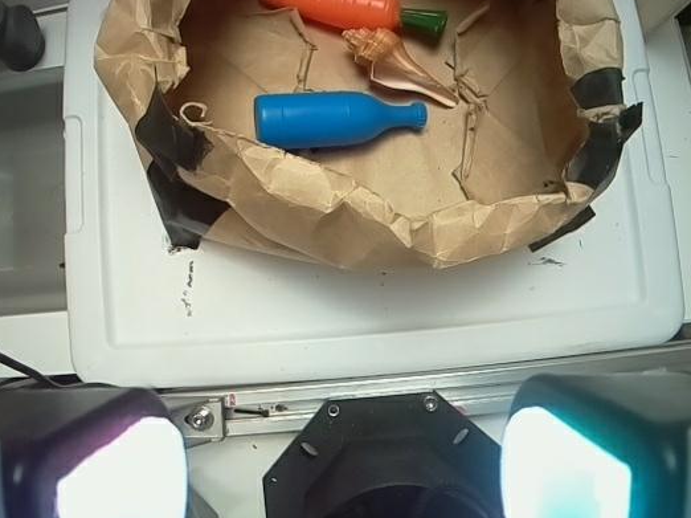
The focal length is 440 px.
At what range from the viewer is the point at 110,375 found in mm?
299

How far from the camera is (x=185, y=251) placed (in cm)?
30.8

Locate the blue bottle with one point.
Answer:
[331,119]

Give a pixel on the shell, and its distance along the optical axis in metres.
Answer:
(396,65), 0.296 metres

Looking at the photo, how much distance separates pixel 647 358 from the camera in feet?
1.02

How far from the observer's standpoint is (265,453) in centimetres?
31.1

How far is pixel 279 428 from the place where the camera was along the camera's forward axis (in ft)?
1.01
